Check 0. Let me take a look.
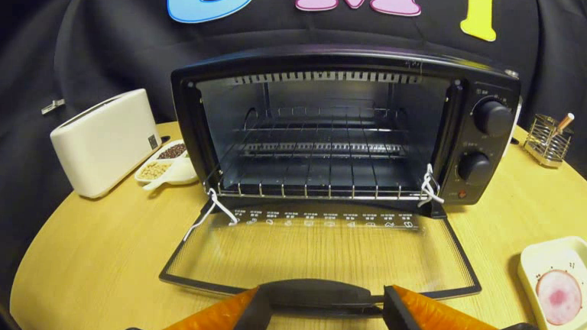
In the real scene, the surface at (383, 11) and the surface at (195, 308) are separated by 83.9 centimeters, point to point.
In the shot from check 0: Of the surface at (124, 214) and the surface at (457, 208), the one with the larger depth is the surface at (124, 214).
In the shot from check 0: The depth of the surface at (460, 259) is 20.5 centimeters.
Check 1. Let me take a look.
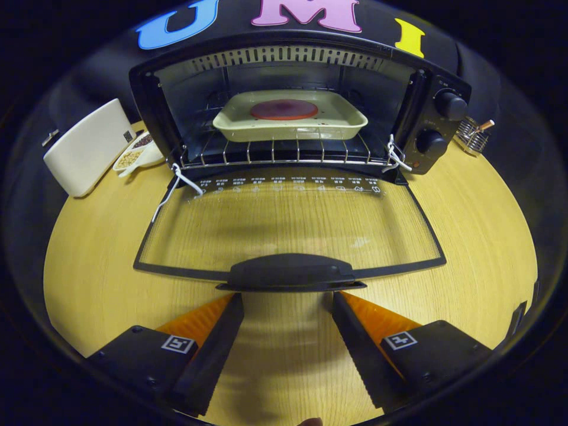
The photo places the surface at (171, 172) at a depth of 26.7 centimeters.
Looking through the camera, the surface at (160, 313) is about 14.1 centimeters away.
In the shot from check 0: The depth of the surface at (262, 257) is 24.5 centimeters.
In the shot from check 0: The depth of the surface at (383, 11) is 56.0 centimeters.
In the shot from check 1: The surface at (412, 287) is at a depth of 15.6 centimeters.
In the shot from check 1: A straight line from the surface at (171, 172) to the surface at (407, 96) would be 33.4 centimeters long.
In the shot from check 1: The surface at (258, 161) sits 20.2 centimeters from the camera.
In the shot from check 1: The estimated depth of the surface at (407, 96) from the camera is 12.3 centimeters.
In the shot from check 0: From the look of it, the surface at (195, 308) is 19.0 centimeters from the camera.
